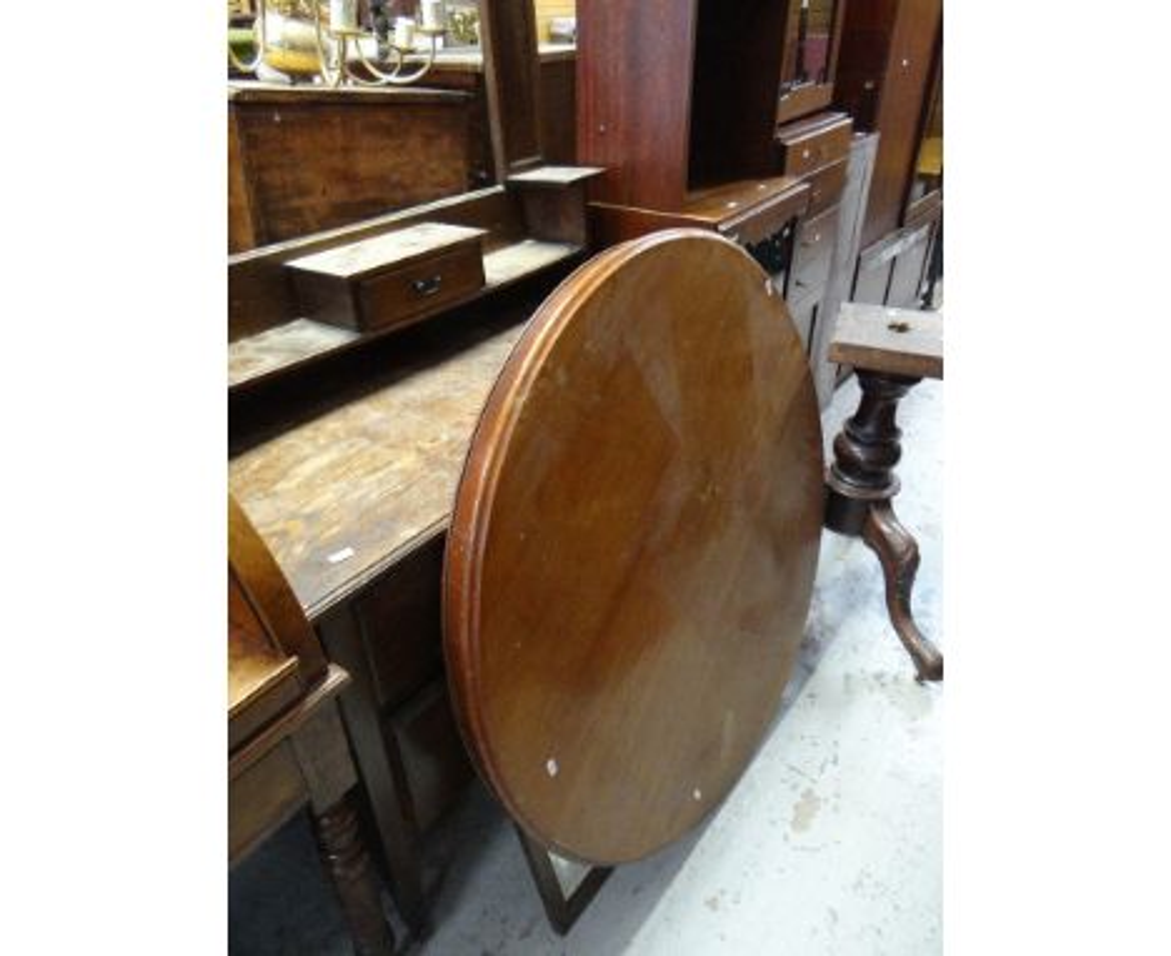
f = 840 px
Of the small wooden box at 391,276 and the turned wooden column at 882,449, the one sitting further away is the turned wooden column.
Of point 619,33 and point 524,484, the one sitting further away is point 619,33.
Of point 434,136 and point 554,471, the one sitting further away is point 434,136.
